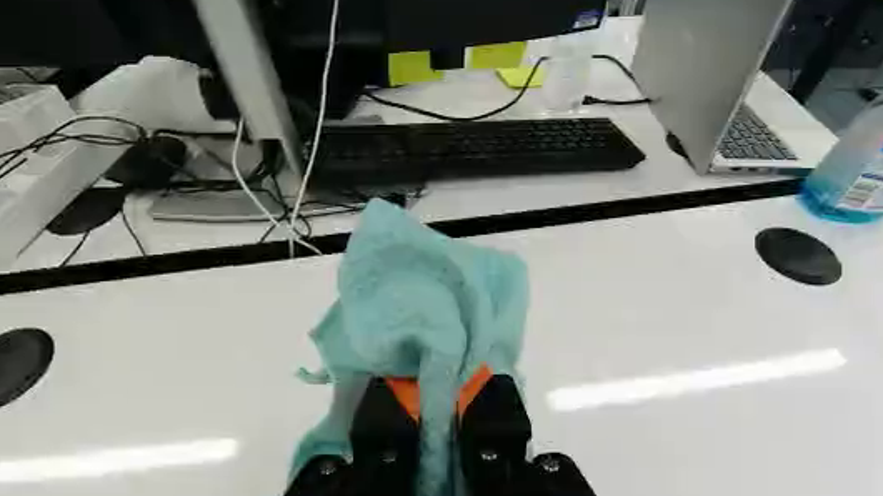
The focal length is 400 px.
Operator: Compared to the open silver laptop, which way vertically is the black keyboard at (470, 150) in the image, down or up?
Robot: down
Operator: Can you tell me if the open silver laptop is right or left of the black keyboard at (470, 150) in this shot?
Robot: right
